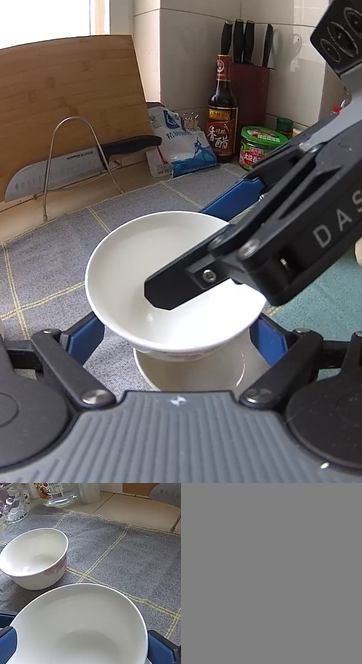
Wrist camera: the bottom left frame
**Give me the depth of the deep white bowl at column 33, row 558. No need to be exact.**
15in

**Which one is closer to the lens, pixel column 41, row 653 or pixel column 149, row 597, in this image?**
pixel column 41, row 653

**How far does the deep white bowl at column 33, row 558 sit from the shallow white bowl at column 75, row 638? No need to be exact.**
10in

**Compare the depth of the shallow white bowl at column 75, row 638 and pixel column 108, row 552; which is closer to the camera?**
the shallow white bowl at column 75, row 638

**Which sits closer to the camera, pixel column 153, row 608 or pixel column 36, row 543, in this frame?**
pixel column 153, row 608

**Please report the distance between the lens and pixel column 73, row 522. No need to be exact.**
19in

